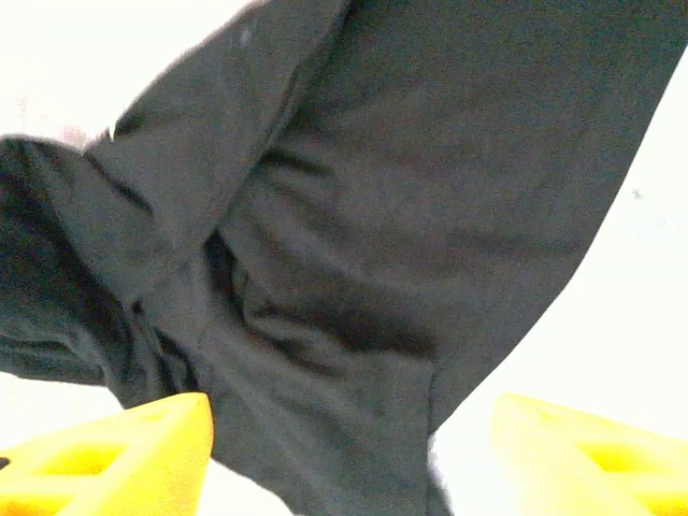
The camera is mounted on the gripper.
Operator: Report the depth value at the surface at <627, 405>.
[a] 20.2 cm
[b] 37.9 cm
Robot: [a] 20.2 cm
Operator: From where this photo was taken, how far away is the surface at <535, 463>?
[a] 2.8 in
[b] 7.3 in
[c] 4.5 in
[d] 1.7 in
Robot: [a] 2.8 in
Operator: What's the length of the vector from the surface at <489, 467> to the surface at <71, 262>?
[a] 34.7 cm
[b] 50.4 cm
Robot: [a] 34.7 cm
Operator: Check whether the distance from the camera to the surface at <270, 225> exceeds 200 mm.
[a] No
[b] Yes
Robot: [b] Yes
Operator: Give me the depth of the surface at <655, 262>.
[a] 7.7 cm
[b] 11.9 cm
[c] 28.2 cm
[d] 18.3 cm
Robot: [d] 18.3 cm
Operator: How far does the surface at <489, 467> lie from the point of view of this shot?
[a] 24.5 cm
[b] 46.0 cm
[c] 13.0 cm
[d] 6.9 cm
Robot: [a] 24.5 cm
